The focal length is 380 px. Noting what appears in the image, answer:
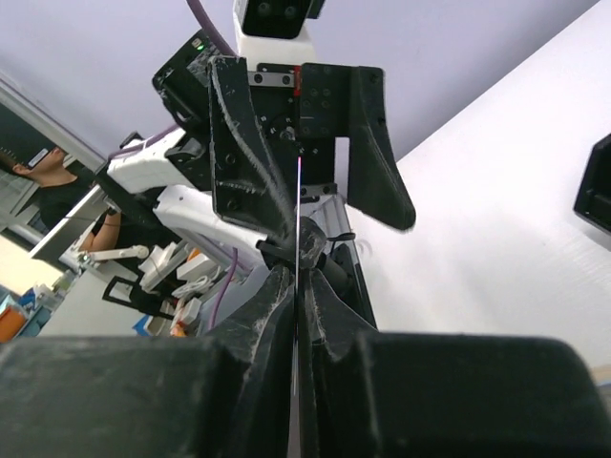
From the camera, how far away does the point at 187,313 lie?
2.988ft

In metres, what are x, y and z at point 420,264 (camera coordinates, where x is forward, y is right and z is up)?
(0.491, 0.154, -0.051)

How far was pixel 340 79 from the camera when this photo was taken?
0.266 meters

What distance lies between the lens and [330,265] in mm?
543

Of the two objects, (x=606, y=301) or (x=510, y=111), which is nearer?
(x=606, y=301)

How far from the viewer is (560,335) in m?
0.314

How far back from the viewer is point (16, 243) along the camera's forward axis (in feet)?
8.815

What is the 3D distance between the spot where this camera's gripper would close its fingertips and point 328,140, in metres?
0.160

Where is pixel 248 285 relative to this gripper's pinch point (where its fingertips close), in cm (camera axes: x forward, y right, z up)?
(66.6, -11.6, -11.1)

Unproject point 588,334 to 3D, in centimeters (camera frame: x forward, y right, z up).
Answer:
(30.0, 23.1, -8.8)

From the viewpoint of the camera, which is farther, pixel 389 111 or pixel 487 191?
pixel 389 111

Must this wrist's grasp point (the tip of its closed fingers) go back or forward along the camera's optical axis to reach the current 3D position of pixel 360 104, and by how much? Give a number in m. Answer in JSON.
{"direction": "forward", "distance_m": 0.107}

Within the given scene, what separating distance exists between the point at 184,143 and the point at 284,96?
0.557 ft

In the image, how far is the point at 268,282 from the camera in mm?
115

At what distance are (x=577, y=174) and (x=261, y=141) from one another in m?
0.378

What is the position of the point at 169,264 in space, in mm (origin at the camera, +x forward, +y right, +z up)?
(1308, -467, -135)

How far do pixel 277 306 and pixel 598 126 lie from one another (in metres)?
0.499

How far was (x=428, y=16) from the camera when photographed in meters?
0.649

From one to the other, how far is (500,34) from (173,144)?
61.4 cm

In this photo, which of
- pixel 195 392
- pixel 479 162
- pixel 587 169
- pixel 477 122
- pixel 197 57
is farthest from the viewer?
pixel 477 122

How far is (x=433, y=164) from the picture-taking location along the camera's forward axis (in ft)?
2.029

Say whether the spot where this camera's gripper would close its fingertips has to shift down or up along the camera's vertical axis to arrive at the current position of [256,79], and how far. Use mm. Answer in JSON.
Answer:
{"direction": "up", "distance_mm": 115}

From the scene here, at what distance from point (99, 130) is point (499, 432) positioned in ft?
2.671

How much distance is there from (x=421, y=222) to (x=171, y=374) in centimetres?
54.7

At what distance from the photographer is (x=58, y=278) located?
2.681 meters

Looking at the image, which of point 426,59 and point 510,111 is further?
point 426,59

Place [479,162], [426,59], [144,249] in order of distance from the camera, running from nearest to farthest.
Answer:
[479,162]
[426,59]
[144,249]
